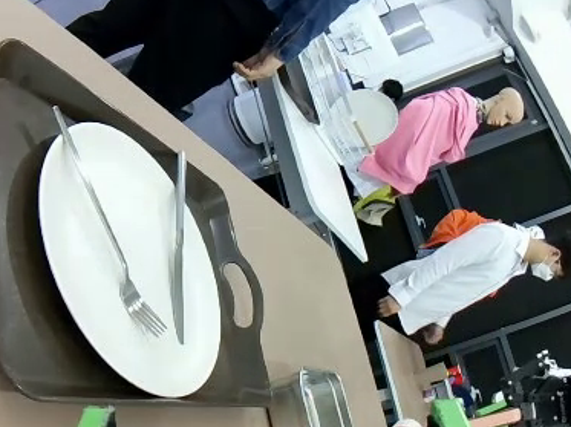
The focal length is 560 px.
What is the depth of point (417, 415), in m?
2.328
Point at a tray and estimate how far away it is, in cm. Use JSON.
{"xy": [43, 354], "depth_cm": 35.0}
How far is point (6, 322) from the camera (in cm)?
32.8
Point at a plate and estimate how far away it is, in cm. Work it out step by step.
Location: (135, 190)
Endpoints: (70, 132), (189, 392)
Size in pixels = sqrt((189 - 70)**2 + (392 - 132)**2) = 286 px
Physical size ~ 24.5 cm
Depth = focal length * physical size / size in pixels = 560 * 24.5 / 286 = 48.0 cm
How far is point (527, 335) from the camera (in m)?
4.298
